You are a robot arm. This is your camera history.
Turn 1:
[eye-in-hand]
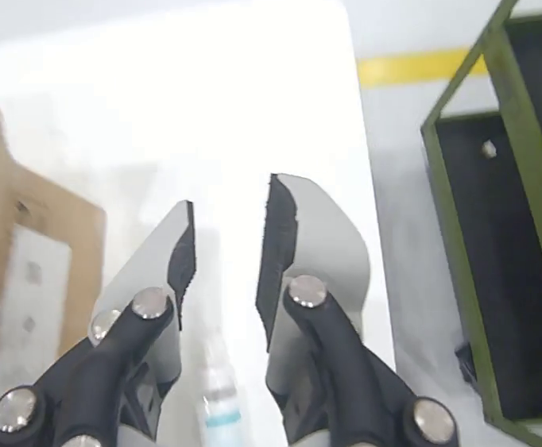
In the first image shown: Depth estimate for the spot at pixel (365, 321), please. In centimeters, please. around 36.8 centimetres
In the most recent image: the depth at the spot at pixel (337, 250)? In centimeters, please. around 10.2 centimetres
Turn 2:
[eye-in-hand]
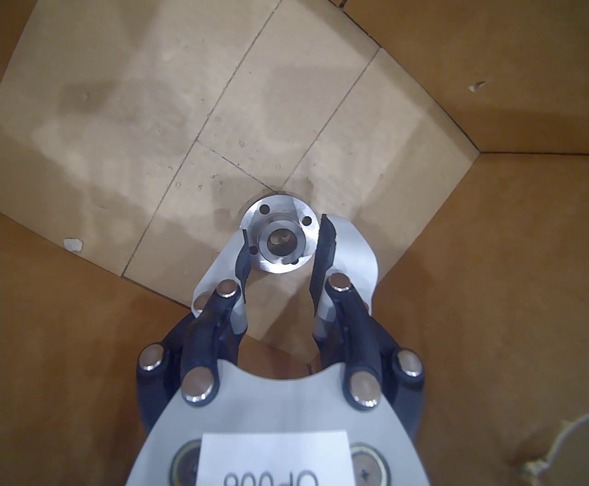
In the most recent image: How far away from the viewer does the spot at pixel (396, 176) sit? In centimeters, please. around 14.9 centimetres
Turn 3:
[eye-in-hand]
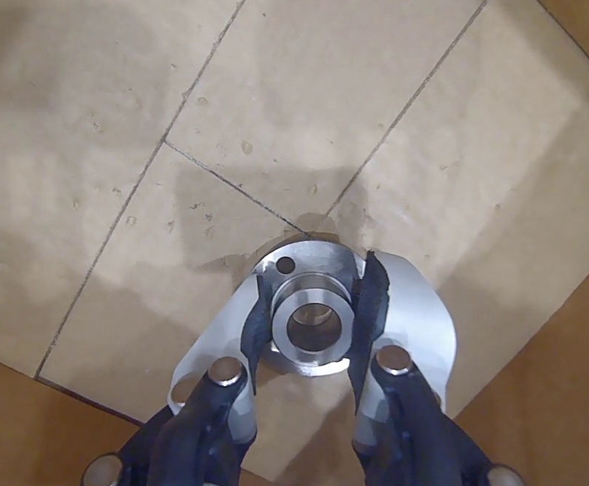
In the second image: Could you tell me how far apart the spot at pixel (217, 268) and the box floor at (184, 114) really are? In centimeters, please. around 9.4 centimetres
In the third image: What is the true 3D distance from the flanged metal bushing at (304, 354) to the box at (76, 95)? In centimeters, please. around 11.1 centimetres
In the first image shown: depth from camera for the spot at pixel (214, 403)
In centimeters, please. around 36.4 centimetres
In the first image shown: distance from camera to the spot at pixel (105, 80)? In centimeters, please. around 45.2 centimetres
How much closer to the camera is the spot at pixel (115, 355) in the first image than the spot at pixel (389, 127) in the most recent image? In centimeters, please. 4.7 centimetres
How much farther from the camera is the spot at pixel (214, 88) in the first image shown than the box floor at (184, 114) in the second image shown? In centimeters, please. 31.1 centimetres
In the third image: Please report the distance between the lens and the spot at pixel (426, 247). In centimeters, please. around 13.2 centimetres
